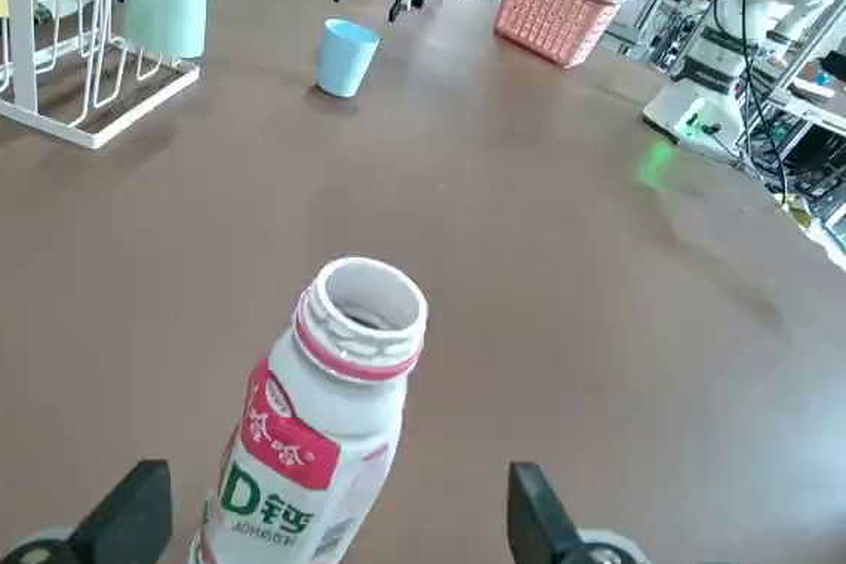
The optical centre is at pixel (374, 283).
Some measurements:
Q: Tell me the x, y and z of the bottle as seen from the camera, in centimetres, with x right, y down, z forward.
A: (-2.1, 5.6, 18.1)
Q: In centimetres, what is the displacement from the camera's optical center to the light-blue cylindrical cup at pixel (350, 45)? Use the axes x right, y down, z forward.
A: (-3.1, -30.4, 73.1)
